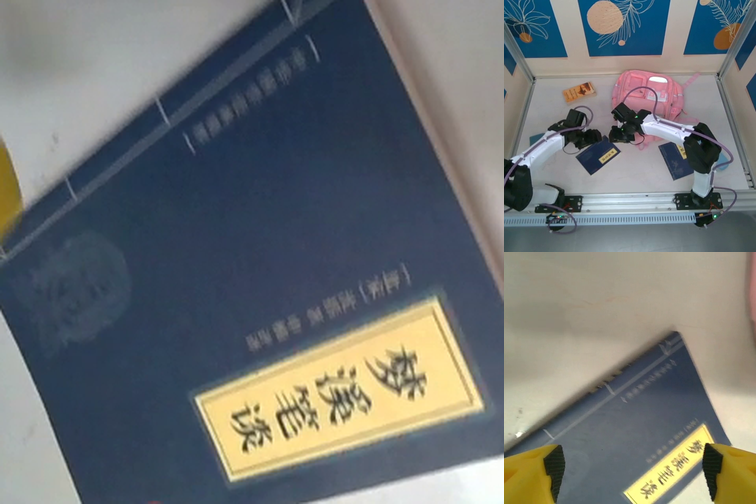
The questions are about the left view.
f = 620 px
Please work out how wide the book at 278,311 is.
13.4cm
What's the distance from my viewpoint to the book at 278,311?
18.7cm
